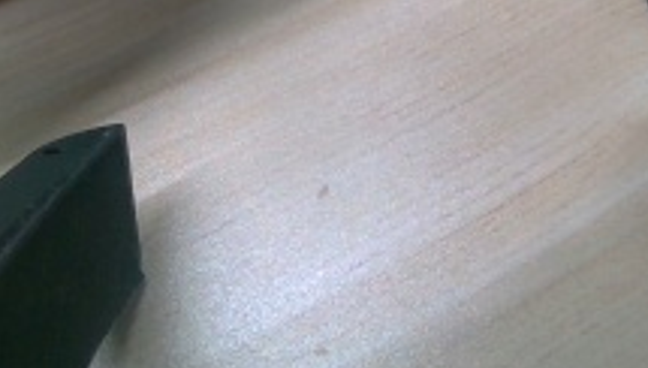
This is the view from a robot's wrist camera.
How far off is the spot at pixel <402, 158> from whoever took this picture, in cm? ~11.0 centimeters
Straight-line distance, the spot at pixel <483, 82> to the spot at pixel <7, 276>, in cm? ~8.2 centimeters
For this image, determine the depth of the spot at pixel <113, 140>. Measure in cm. ~8.6 centimeters
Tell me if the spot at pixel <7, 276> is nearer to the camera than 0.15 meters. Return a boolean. True
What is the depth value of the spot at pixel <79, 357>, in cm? ~8.0 centimeters
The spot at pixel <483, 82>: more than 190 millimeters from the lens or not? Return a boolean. False
